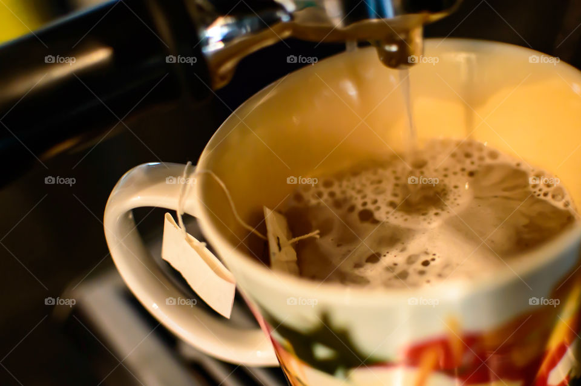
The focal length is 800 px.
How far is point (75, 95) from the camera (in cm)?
15.5
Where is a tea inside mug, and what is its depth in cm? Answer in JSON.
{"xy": [426, 216], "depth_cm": 19.0}
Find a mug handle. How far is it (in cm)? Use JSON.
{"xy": [158, 282], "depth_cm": 17.6}
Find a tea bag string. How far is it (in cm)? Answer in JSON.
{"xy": [230, 201], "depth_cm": 16.9}
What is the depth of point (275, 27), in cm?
15.1
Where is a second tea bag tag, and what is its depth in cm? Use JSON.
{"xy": [196, 260], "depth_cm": 16.7}
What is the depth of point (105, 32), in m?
0.164
